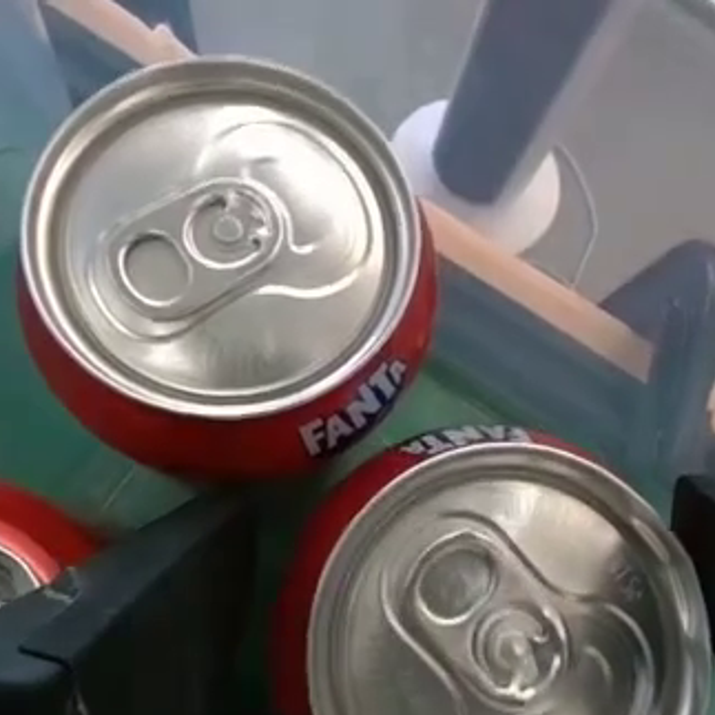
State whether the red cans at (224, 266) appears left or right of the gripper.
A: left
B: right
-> A
